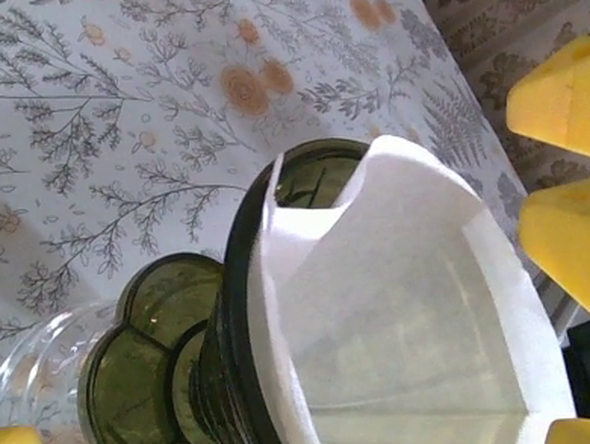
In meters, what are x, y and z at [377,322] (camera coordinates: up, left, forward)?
(-0.030, -0.025, 0.177)

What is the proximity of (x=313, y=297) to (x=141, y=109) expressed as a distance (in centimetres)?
21.1

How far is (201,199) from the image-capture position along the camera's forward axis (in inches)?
13.45

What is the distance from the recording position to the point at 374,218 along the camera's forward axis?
0.159m

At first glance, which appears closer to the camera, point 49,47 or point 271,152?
point 49,47

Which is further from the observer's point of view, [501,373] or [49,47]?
[49,47]

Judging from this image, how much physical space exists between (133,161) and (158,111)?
0.041 metres

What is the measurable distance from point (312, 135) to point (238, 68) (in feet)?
0.237

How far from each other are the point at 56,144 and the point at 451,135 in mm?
405

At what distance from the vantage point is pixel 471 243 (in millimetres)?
173

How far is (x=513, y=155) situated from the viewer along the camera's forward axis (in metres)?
0.716

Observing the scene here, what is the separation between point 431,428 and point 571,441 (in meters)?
0.081

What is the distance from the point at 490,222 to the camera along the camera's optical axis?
172mm

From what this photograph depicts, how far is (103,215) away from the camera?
0.966 ft

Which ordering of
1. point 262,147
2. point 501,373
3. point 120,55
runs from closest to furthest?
1. point 501,373
2. point 120,55
3. point 262,147

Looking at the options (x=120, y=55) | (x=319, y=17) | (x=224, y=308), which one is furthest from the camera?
(x=319, y=17)

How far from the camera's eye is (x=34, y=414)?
23.8 cm

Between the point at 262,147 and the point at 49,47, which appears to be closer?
the point at 49,47

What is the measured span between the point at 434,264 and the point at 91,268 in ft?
0.571

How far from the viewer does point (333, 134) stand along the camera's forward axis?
0.454 m

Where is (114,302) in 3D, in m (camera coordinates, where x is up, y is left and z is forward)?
(-0.039, 0.087, 0.281)

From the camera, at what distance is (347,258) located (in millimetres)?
164

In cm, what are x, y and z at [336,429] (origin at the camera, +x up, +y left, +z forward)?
(-6.0, -1.2, 16.9)
